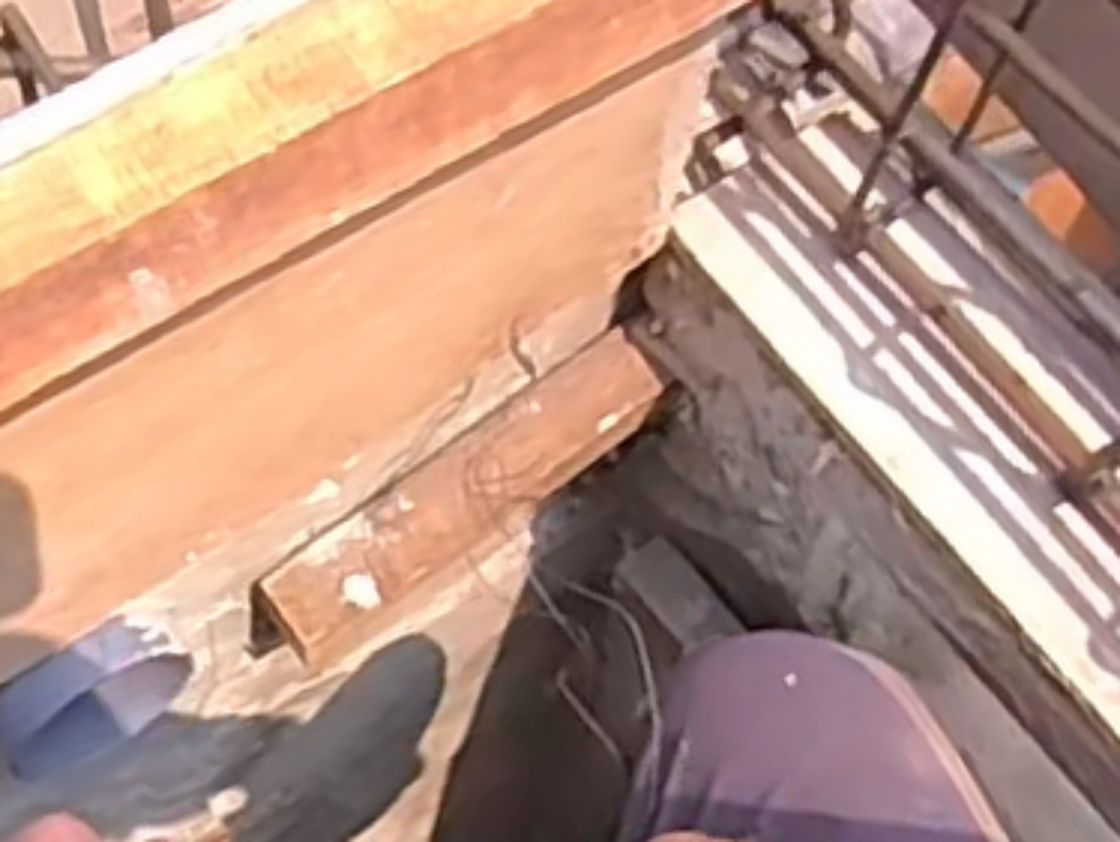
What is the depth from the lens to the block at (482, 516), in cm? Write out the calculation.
Opposite edges: (275, 639), (660, 364)
Physical size across the line of sight: about 23.4 cm
Size in pixels = sqrt((660 - 275)^2 + (639 - 364)^2) = 473 px
Focal length: about 1700 px
Depth = focal length * physical size / size in pixels = 1700 * 23.4 / 473 = 84.1 cm
